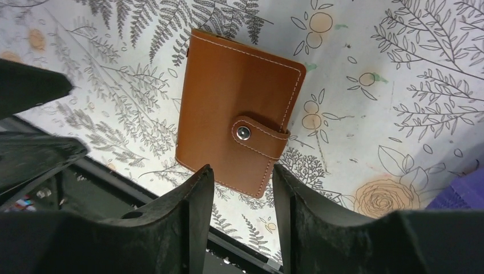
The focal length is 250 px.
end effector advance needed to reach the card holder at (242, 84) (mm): 45
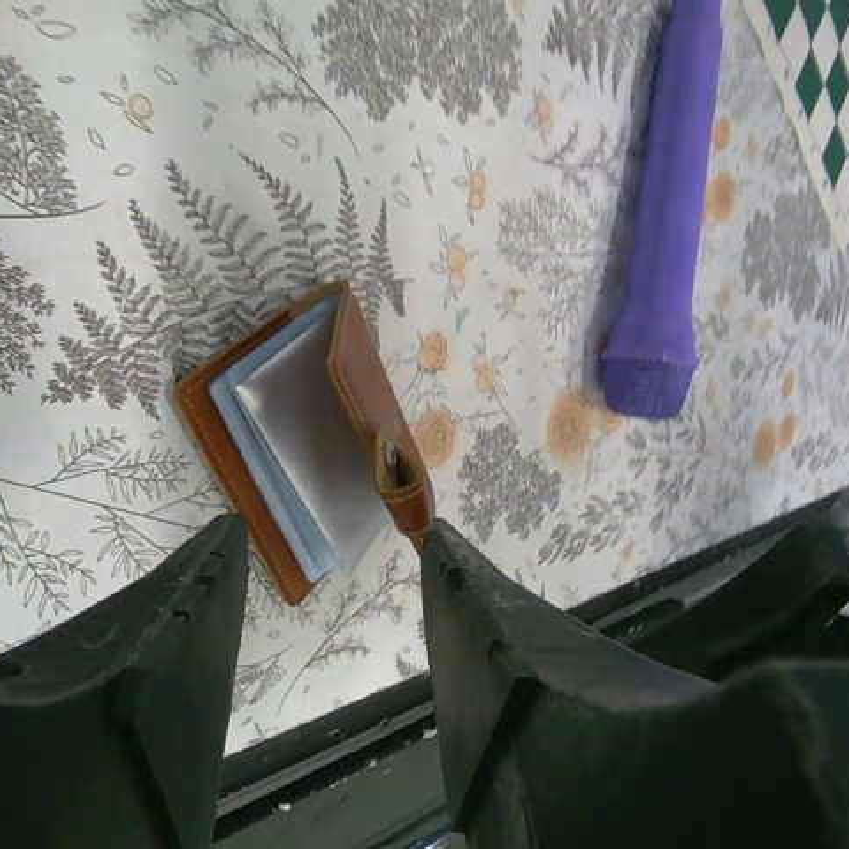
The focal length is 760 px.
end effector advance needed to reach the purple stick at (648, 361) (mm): 200
